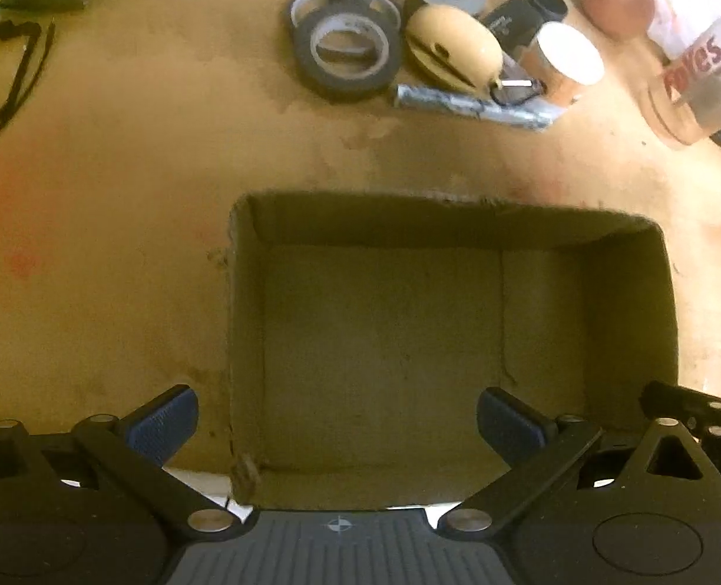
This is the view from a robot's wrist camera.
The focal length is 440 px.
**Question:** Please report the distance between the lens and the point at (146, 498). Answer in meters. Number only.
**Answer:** 0.063

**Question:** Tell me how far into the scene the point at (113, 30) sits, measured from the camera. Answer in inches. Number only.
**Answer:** 10.1

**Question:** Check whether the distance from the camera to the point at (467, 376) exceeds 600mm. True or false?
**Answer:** False.

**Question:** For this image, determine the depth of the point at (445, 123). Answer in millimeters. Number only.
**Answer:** 285

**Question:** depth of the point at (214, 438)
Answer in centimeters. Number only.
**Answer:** 22.5

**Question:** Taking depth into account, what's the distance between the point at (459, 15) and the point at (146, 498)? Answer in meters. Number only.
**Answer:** 0.301

